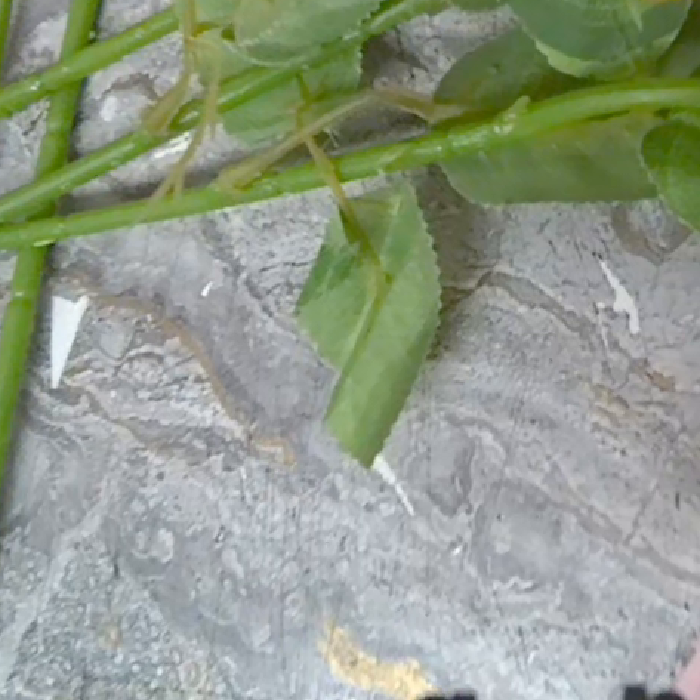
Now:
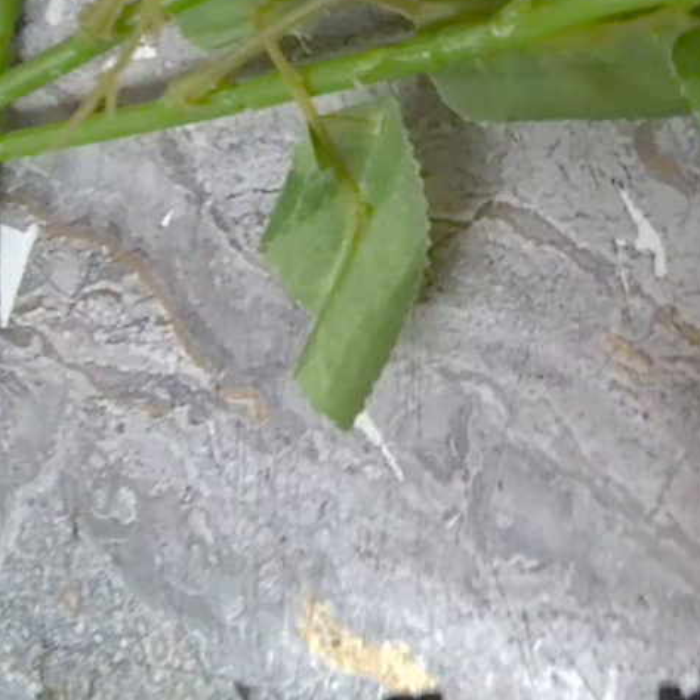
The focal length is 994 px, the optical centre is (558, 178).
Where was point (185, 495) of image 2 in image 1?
[219, 534]
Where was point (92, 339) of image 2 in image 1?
[136, 397]
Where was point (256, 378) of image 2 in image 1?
[284, 428]
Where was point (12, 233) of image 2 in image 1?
[65, 303]
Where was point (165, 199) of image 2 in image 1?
[204, 272]
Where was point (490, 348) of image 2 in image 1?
[490, 397]
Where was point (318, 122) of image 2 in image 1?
[346, 204]
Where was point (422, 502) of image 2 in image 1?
[431, 533]
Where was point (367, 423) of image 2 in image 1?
[383, 465]
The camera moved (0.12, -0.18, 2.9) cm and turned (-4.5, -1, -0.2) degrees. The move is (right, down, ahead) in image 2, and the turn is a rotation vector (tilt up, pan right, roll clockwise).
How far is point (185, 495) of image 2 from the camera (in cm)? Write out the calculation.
Match in image 1: (219, 534)
Lens distortion: small, but non-square pixels can throw off triangulation
Depth by eye ≈ 17.6 cm
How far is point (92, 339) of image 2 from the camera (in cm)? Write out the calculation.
Match in image 1: (136, 397)
Lens distortion: small, but non-square pixels can throw off triangulation
Depth by eye ≈ 18.5 cm
